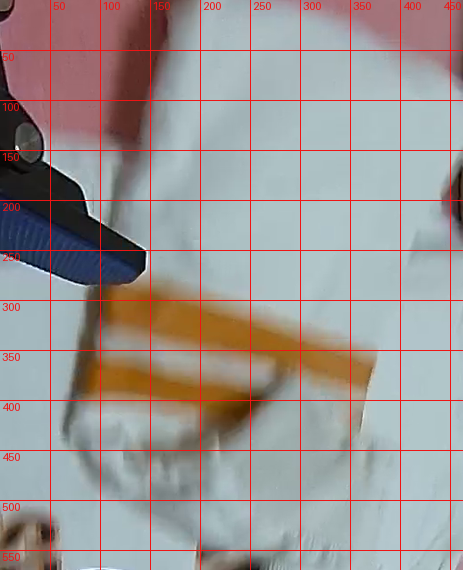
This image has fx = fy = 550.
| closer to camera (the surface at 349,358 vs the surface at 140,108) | surface at 140,108 |
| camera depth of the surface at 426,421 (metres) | 0.277 |
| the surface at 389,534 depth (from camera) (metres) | 0.268 |
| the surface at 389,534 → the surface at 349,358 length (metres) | 0.111 |
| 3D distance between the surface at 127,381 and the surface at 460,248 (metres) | 0.211 |
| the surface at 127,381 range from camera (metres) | 0.187 |
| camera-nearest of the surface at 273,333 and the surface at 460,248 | surface at 273,333 |
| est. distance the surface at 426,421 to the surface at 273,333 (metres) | 0.118 |
